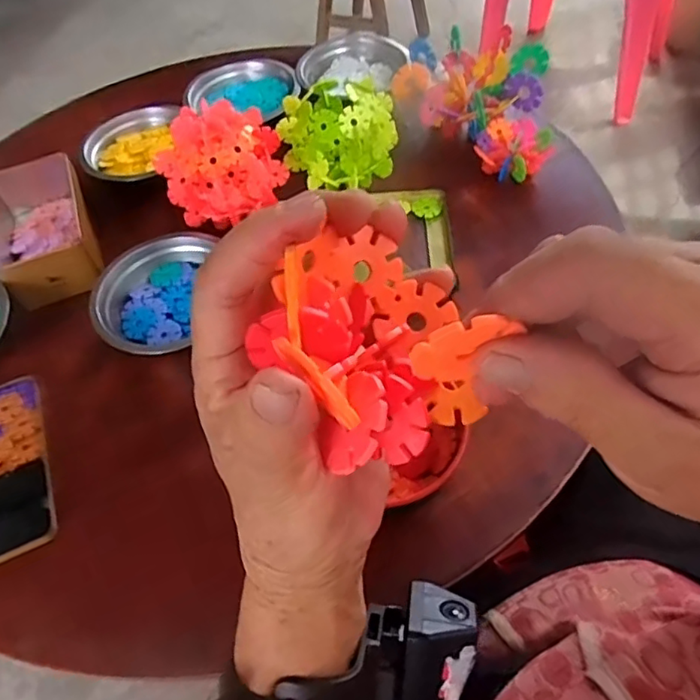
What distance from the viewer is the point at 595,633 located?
0.30 m

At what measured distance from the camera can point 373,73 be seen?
2.503 feet

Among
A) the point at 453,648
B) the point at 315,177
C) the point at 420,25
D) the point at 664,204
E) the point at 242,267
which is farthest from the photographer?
the point at 420,25

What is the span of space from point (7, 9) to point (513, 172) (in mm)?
2136

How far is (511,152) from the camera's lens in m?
0.64

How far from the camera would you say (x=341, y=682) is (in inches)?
8.83

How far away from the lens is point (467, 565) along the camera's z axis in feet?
1.39

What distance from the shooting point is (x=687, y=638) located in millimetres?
259

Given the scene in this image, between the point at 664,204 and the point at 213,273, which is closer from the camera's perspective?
the point at 213,273

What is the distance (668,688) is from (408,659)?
4.13 inches

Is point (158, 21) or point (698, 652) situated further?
point (158, 21)

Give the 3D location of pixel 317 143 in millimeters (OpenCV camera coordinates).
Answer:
(-32, -205, 587)

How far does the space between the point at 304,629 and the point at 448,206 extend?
19.35 inches

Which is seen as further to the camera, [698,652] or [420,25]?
[420,25]

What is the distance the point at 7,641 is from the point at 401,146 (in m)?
0.58

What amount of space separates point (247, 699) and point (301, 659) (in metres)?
0.03

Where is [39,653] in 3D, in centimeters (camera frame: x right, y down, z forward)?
(-22.1, 21.6, 42.1)

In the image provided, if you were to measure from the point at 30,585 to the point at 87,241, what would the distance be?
32.3 centimetres

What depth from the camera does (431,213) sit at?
2.056 ft

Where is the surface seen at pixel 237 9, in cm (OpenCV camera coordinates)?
(-36.0, -109.3, 189.8)

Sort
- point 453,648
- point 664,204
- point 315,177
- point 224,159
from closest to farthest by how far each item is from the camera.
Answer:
1. point 453,648
2. point 224,159
3. point 315,177
4. point 664,204

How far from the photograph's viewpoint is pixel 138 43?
1.87 m

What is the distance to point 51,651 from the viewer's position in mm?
421
